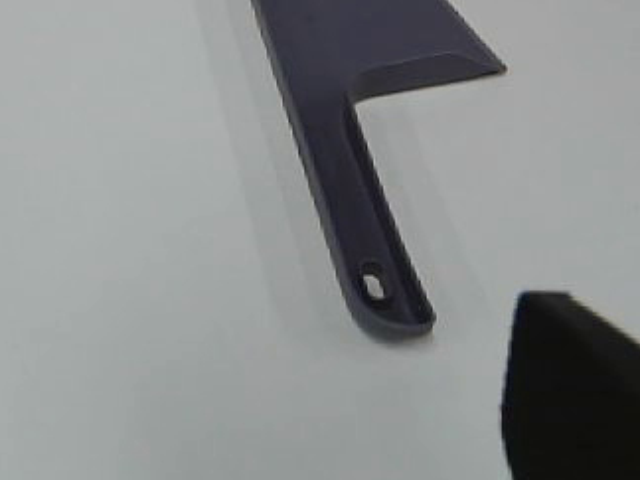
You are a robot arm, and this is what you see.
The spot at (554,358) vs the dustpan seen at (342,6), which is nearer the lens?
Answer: the spot at (554,358)
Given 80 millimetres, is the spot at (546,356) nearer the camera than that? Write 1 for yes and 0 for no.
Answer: 0
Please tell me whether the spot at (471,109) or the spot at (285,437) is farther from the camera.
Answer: the spot at (471,109)
